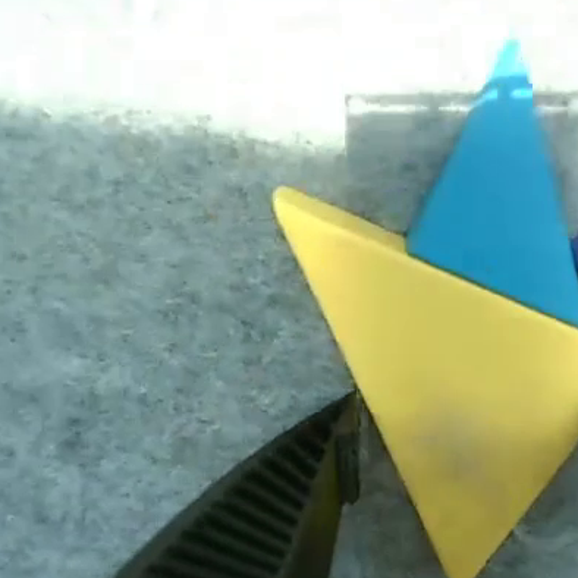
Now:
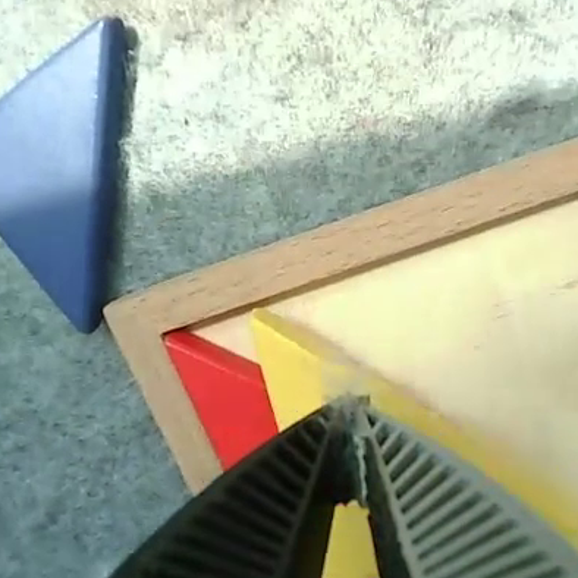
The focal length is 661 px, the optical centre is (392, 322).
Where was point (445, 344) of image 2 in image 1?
out of view
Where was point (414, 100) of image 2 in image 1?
out of view
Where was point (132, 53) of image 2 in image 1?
out of view
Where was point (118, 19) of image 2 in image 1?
out of view
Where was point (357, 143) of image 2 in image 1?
out of view
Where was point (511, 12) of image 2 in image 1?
out of view
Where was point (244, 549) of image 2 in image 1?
on the gripper
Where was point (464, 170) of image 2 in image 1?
out of view
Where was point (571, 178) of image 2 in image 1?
out of view
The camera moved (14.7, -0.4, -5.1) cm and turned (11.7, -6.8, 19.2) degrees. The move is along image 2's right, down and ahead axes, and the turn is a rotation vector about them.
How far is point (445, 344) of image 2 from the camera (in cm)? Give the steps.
Same point in image 1: out of view, so can't triangulate
Depth by eye ≈ 16.0 cm
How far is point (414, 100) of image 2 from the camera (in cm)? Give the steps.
Same point in image 1: out of view, so can't triangulate
Depth by eye ≈ 14.5 cm
